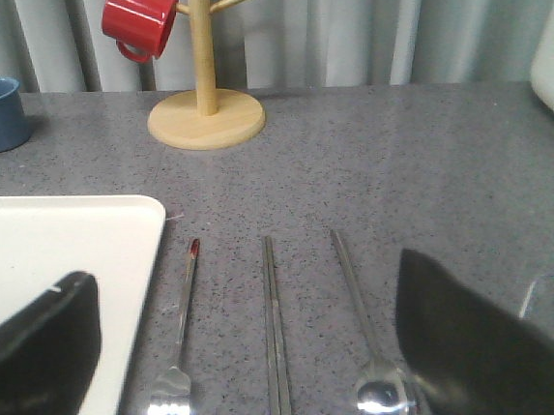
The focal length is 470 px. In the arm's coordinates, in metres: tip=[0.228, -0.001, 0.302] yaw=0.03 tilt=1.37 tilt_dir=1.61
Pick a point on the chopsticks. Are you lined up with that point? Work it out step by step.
Chopsticks: pixel (271, 318)
Where the gripper would land, going straight down: below the picture
Offset right in the picture: about 0.000 m
Offset up in the picture: about 0.155 m
Picture right, in the arm's axes = (cos(yaw), sin(yaw)) = (cos(0.03), sin(0.03)) = (1.000, 0.030)
Picture up, in the arm's axes = (-sin(yaw), cos(yaw)) = (-0.030, 1.000)
Move = offset right * picture right + offset up * picture up = 0.000 * (1.000, 0.030) + 0.155 * (-0.030, 1.000) = (-0.005, 0.155) m
Target = tip + move = (0.228, -0.001) + (-0.005, 0.155) = (0.223, 0.154) m
Distance to move = sqrt((-0.005)^2 + 0.155^2) = 0.155 m
Lined up (within 0.02 m)? 0.155 >= 0.02, so no
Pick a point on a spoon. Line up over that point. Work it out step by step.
Spoon: pixel (357, 309)
Where the gripper would land, going straight down: below the picture
Offset right in the picture: about 0.063 m
Offset up in the picture: about 0.161 m
Picture right, in the arm's axes = (cos(yaw), sin(yaw)) = (cos(0.03), sin(0.03)) = (1.000, 0.030)
Picture up, in the arm's axes = (-sin(yaw), cos(yaw)) = (-0.030, 1.000)
Move = offset right * picture right + offset up * picture up = 0.063 * (1.000, 0.030) + 0.161 * (-0.030, 1.000) = (0.058, 0.163) m
Target = tip + move = (0.228, -0.001) + (0.058, 0.163) = (0.286, 0.162) m
Distance to move = sqrt(0.058^2 + 0.163^2) = 0.173 m
Lined up already (within 0.02 m)? 0.173 >= 0.02, so no
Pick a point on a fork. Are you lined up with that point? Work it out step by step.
Fork: pixel (172, 387)
Where the gripper would land, going straight down: below the picture
Offset right in the picture: about -0.066 m
Offset up in the picture: about 0.104 m
Picture right, in the arm's axes = (cos(yaw), sin(yaw)) = (cos(0.03), sin(0.03)) = (1.000, 0.030)
Picture up, in the arm's axes = (-sin(yaw), cos(yaw)) = (-0.030, 1.000)
Move = offset right * picture right + offset up * picture up = -0.066 * (1.000, 0.030) + 0.104 * (-0.030, 1.000) = (-0.069, 0.102) m
Target = tip + move = (0.228, -0.001) + (-0.069, 0.102) = (0.159, 0.101) m
Distance to move = sqrt((-0.069)^2 + 0.102^2) = 0.123 m
Lined up (within 0.02 m)? 0.123 >= 0.02, so no
